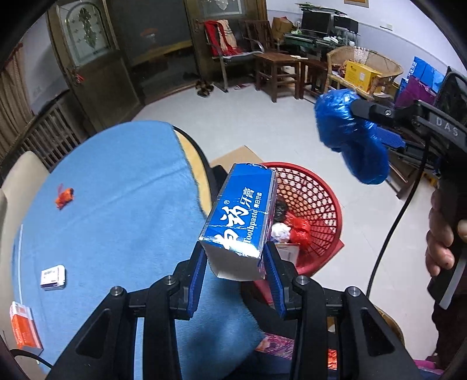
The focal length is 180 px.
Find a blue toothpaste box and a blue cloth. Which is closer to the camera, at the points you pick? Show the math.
Blue toothpaste box: at (235, 231), depth ≈ 10.5 cm
Blue cloth: at (133, 219), depth ≈ 26.7 cm
Comparison: 10.5 < 26.7
Closer: blue toothpaste box
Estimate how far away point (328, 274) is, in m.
0.695
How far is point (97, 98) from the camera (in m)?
1.204
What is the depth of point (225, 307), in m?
0.185
